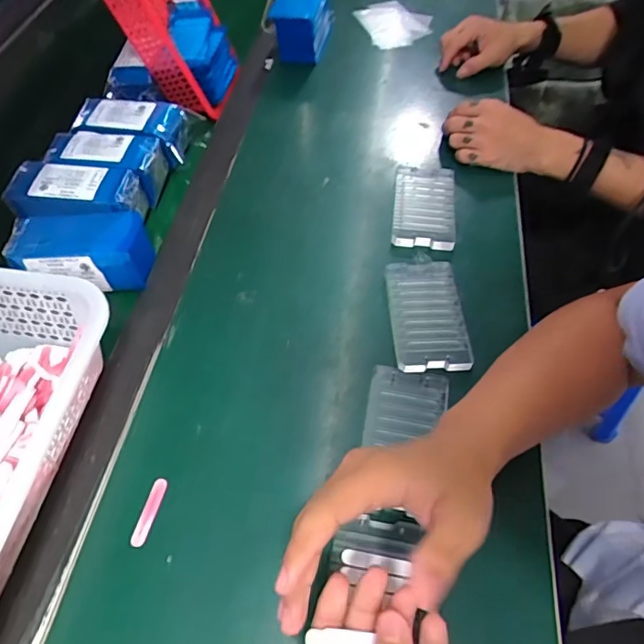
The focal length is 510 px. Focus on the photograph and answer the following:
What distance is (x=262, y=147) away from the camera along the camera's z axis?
67.0 centimetres

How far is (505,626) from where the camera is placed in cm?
35.3

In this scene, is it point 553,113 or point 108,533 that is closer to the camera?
point 108,533

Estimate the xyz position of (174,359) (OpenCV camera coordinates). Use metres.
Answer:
(-0.138, 0.035, 0.479)

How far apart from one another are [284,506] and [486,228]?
0.377 meters

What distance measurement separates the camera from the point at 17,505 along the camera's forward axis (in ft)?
1.231

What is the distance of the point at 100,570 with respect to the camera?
374 mm

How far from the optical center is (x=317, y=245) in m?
0.571

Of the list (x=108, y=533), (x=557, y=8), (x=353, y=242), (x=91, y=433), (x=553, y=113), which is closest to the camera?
(x=108, y=533)

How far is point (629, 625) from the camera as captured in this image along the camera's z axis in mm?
356

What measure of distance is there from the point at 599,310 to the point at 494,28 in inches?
21.46

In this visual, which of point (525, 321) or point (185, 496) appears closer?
point (185, 496)

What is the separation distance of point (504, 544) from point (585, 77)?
0.913 meters

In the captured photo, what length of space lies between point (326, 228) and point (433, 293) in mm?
153

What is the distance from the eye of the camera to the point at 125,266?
1.659 ft

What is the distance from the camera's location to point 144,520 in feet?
1.289

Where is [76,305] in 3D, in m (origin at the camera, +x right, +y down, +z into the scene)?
(-0.214, -0.015, 0.444)

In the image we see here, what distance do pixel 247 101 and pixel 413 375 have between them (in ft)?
1.597

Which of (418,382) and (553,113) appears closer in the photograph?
(418,382)

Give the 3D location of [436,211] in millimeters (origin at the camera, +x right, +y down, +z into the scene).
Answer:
(131, -126, 583)

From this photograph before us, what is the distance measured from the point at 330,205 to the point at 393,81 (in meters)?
0.300

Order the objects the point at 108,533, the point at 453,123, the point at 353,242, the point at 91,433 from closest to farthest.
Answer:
the point at 108,533, the point at 91,433, the point at 353,242, the point at 453,123

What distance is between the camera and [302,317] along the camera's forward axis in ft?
1.681
